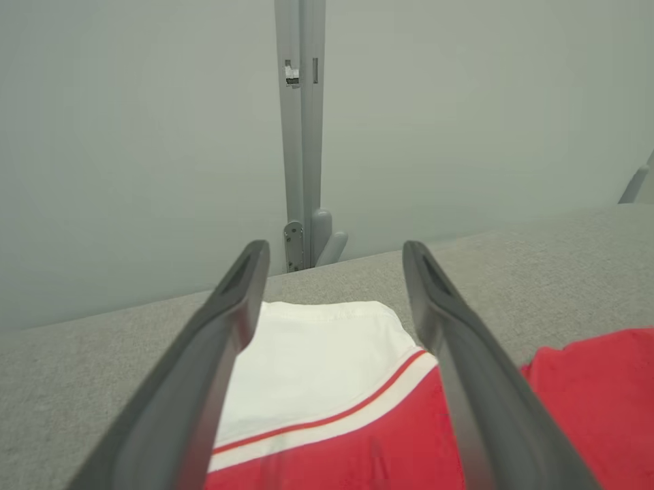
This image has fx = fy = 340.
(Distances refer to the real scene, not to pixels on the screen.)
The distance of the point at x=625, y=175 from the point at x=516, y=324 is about 94 cm.
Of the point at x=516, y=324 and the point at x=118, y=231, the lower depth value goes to the point at x=516, y=324.
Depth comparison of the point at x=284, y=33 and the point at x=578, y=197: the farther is the point at x=578, y=197.
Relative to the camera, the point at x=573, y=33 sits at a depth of 57 cm.
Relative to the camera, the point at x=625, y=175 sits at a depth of 88 cm.
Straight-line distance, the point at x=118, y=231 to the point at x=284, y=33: 38 cm.
